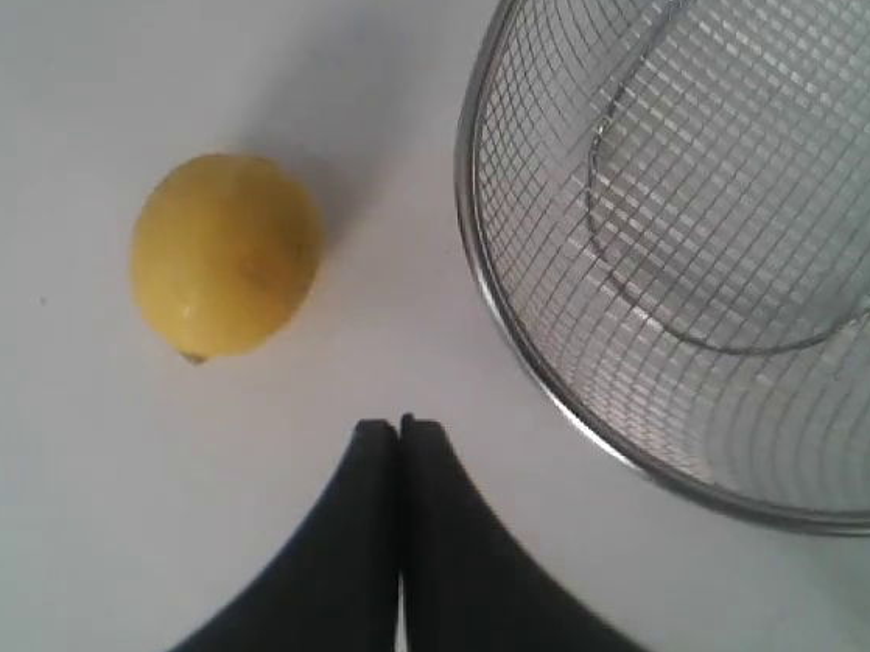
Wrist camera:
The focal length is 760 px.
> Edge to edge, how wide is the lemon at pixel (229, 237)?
5.7cm
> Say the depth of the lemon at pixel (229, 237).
22.7cm
